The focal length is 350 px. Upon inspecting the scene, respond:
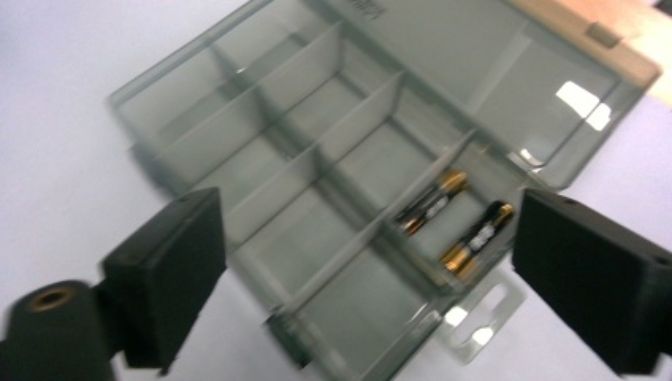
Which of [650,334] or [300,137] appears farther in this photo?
[300,137]

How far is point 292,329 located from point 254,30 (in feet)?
0.678

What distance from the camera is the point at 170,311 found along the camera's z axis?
0.067 metres

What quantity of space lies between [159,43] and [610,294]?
0.931 feet

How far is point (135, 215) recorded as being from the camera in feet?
0.668

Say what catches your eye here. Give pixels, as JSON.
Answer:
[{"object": "clear organiser box", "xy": [262, 151]}]

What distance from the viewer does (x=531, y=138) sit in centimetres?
20.9

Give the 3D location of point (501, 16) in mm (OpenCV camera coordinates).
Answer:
(118, -123, 243)

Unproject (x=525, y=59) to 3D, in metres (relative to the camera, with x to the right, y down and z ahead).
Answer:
(0.128, -0.088, 0.230)

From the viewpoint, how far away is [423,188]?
0.610ft

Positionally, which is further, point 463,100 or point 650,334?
point 463,100

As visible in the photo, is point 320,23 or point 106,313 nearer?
point 106,313

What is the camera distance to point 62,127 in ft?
0.737

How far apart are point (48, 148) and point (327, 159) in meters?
0.188

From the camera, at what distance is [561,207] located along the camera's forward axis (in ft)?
0.261

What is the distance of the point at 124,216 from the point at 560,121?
0.272 meters

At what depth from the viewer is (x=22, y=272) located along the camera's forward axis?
0.194 metres

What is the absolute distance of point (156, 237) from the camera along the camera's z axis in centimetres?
6.7
